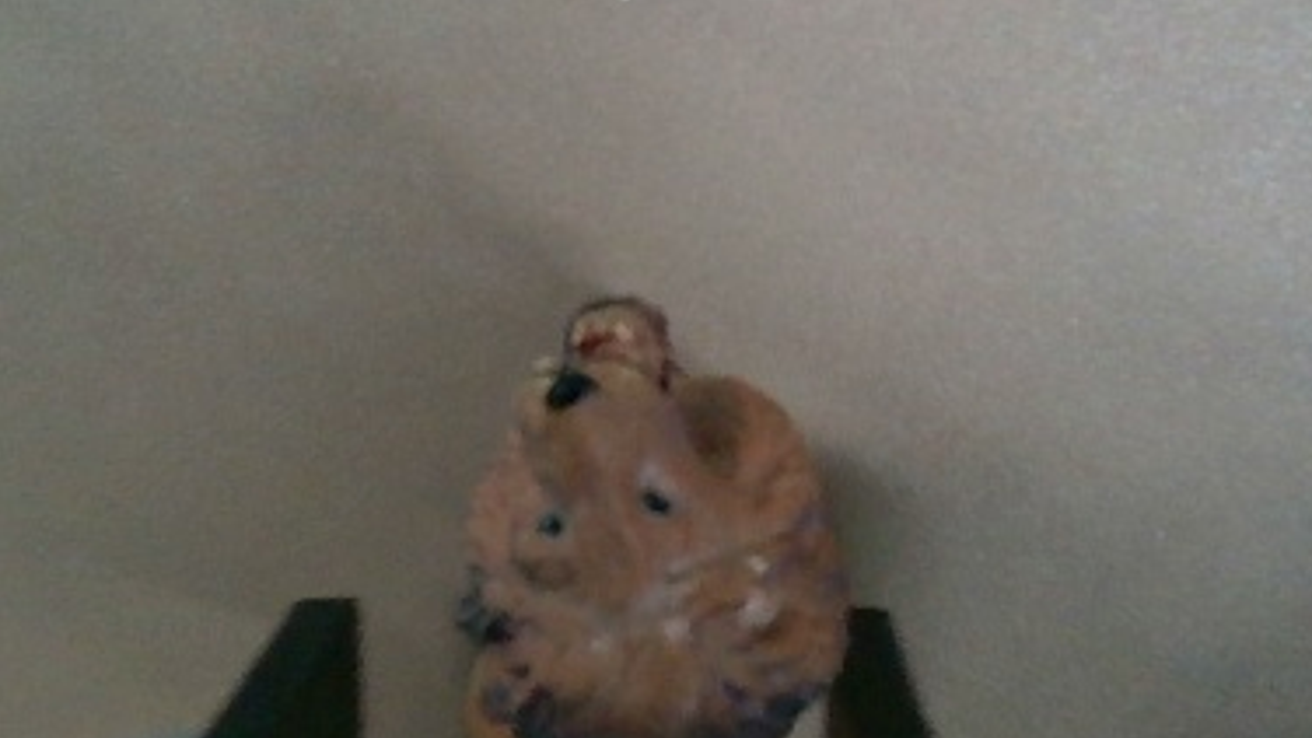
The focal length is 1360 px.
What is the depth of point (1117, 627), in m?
0.17
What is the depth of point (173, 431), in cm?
17.5
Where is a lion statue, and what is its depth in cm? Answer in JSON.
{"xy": [638, 592], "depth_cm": 9.8}
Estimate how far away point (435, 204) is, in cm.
16.6
